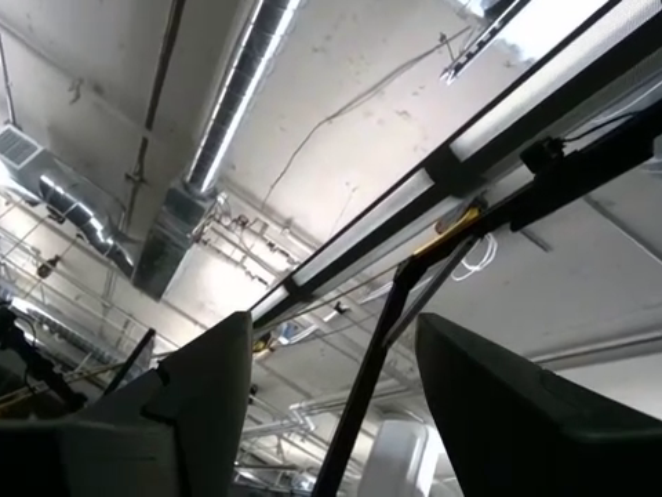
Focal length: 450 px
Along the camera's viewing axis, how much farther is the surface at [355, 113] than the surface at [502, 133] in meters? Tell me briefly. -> About 1.20 meters further away.
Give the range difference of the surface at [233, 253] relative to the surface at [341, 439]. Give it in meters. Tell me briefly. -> 2.85 meters behind.
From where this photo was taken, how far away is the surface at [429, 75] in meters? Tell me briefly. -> Close to 2.23 meters.
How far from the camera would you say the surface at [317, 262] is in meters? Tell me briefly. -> 2.30 meters, roughly.
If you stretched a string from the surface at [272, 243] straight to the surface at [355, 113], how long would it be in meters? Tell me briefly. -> Estimated: 1.30 meters.
